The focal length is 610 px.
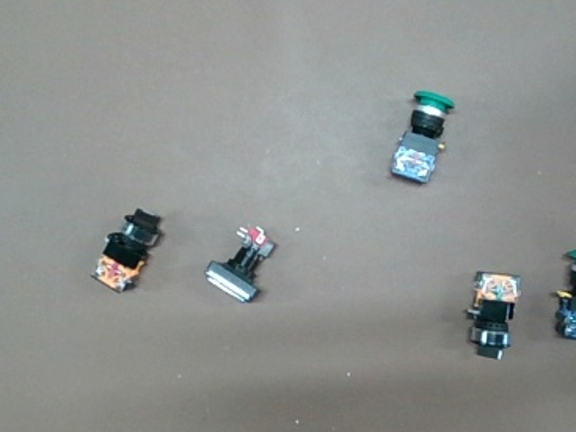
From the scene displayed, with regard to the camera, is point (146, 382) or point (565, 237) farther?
point (146, 382)

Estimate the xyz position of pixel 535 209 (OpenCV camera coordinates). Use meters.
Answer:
(0.230, -0.006, 0.554)

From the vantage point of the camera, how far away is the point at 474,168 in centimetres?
56.0

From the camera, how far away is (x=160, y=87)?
1.942 feet

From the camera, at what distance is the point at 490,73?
0.560 m

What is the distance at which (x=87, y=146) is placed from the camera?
598mm

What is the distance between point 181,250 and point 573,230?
0.368 metres

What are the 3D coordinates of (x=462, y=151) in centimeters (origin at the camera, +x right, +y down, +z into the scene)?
(16.2, -6.0, 56.2)

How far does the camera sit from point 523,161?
1.824 ft

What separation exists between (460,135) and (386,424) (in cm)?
28.0

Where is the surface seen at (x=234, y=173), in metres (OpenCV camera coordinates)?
(-0.050, -0.040, 0.583)

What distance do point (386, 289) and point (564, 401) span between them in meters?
0.195

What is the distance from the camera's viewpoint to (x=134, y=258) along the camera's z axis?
570mm

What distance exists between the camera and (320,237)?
1.883ft

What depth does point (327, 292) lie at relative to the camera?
22.54 inches

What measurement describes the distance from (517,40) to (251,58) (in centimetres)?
24.8

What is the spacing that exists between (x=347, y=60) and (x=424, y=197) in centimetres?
14.7

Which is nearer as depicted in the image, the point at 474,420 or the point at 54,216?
the point at 474,420

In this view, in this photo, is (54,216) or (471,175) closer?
(471,175)

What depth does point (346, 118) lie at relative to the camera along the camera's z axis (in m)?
0.573

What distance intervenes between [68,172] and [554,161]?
0.463m
